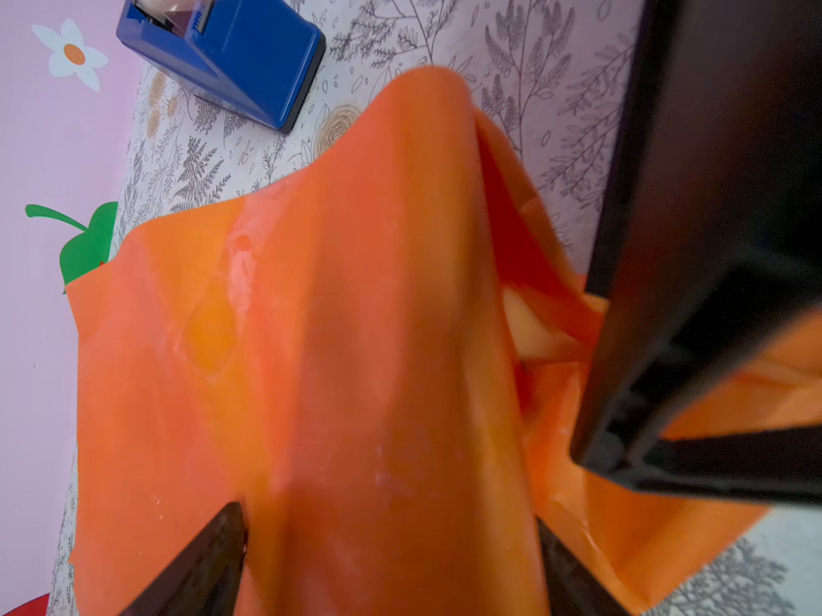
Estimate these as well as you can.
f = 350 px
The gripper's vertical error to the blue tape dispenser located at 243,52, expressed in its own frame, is 125 mm up.
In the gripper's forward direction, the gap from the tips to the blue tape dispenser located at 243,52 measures 168 mm.
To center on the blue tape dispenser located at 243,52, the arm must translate left.
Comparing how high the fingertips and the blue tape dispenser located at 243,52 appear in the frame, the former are lower.
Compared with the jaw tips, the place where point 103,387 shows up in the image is higher.
